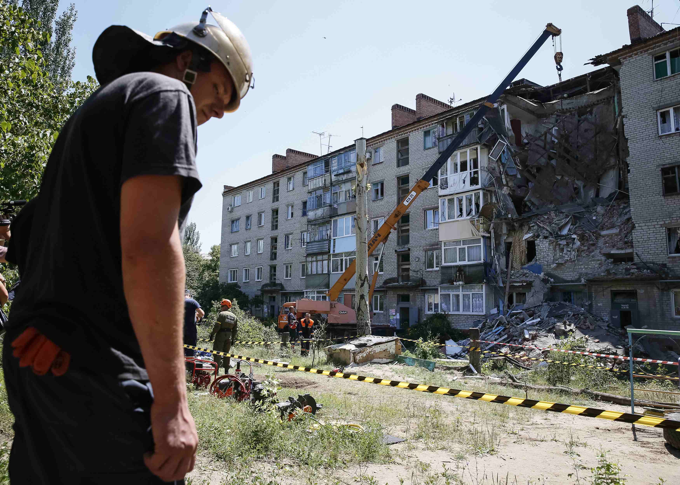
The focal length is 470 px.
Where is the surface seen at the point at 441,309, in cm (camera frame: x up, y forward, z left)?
(-426, 2956, -641)

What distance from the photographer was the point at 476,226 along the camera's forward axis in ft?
93.0

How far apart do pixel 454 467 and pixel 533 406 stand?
1668mm

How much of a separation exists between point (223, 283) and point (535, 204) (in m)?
33.6

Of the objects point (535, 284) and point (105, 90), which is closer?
point (105, 90)

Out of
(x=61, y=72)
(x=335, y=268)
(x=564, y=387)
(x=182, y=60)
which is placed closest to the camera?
(x=182, y=60)

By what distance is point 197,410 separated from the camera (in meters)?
6.73

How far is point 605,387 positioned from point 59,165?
1338cm

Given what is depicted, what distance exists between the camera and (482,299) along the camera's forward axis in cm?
2728

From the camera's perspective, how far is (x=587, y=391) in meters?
11.0

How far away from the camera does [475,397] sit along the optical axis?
16.3ft

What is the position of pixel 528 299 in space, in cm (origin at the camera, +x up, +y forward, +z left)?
(-311, 2527, -1020)

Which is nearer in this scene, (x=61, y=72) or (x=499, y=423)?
(x=499, y=423)

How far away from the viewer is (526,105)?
92.0ft

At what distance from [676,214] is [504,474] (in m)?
21.2

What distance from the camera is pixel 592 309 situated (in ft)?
74.4

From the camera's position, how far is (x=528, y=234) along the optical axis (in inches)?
1042

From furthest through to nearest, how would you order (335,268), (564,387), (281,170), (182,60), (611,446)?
(281,170) → (335,268) → (564,387) → (611,446) → (182,60)

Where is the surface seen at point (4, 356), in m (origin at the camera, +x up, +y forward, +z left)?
(-0.34, 1.38, 1.00)

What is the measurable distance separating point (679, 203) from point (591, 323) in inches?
267

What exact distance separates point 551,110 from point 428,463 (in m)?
27.0

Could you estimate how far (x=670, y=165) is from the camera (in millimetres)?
21672
